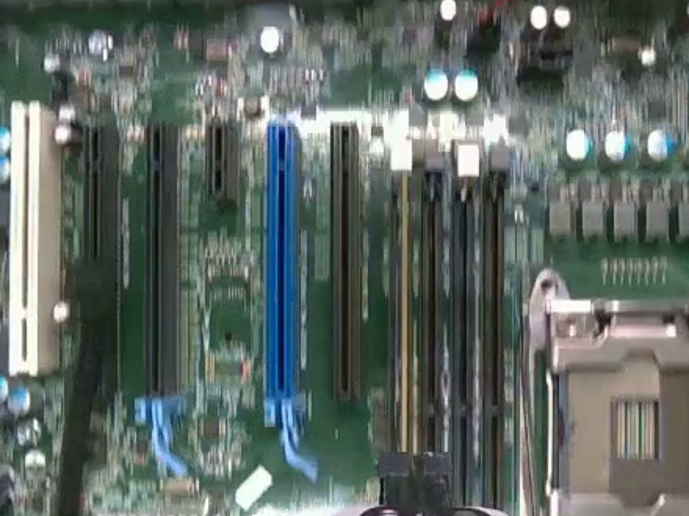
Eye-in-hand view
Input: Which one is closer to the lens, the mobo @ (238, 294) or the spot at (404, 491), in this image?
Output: The spot at (404, 491).
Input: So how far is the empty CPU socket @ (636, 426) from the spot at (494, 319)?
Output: Around 59 mm.
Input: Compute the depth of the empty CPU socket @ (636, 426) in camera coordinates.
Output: Around 196 mm.
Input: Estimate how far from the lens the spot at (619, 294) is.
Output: Around 201 mm.
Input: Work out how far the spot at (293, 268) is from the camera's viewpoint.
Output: Around 204 mm.
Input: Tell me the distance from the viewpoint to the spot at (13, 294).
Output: Around 202 mm.
